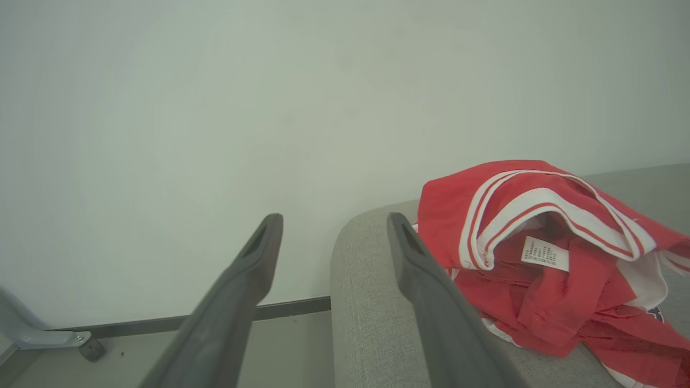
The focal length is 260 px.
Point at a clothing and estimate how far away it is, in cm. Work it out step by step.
Location: (539, 253)
Edge pixels: (533, 349), (594, 188)
Size in pixels = √((594 − 533)² + (349 − 188)²) = 172 px
Actual size ≈ 13.5 cm
Depth = focal length × actual size / size in pixels = 260 × 13.5 / 172 = 20.4 cm
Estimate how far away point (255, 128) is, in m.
0.472
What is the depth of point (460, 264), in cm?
20.7
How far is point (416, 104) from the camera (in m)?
0.465
